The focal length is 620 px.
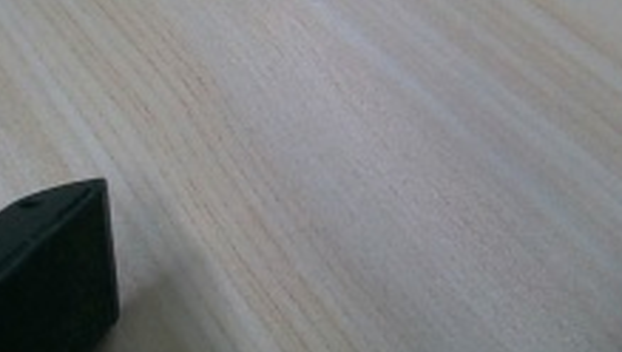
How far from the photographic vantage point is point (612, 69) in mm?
114

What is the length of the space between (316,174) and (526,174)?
0.037 metres

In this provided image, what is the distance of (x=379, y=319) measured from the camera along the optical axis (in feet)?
0.319

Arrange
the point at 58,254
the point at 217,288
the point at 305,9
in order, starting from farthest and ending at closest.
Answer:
the point at 305,9
the point at 217,288
the point at 58,254

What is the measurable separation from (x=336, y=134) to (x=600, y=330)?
5.4 cm

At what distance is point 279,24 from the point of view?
0.404ft

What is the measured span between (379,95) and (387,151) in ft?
0.039

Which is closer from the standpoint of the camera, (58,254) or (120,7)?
(58,254)

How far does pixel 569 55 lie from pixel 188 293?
0.083m

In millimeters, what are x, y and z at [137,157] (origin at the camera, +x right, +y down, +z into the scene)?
(-31, -3, 113)

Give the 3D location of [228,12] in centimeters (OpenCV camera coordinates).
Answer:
(-1.6, -3.3, 12.5)

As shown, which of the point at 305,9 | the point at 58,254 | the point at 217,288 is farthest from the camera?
the point at 305,9

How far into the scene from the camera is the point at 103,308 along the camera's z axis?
0.093 metres

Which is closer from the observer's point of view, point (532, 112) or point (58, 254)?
point (58, 254)

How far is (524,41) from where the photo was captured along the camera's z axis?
118 mm

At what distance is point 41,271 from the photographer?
6.7 centimetres

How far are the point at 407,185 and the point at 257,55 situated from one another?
4.0cm

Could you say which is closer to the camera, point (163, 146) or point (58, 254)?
point (58, 254)

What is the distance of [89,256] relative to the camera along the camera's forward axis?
0.077 metres

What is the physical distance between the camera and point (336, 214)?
0.105 meters

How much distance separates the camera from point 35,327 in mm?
67

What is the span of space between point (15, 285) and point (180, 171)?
0.163ft

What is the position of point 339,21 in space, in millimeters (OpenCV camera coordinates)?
(6, -31, 123)
